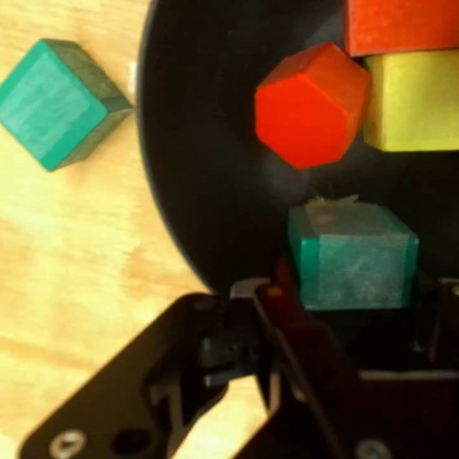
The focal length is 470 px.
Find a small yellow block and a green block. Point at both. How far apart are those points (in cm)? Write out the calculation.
Small yellow block: at (421, 78), depth: about 15.8 cm
Green block: at (58, 104), depth: about 18.6 cm
Offset in the image plane: about 13.5 cm
Depth offset = 18.6 - 15.8 = 2.8 cm
Total distance = sqrt(offset in the image plane^2 + depth offset^2) = sqrt(13.5^2 + 2.8^2) = 13.8 cm
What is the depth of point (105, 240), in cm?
23.7
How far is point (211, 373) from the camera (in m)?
0.117
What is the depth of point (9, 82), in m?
0.186
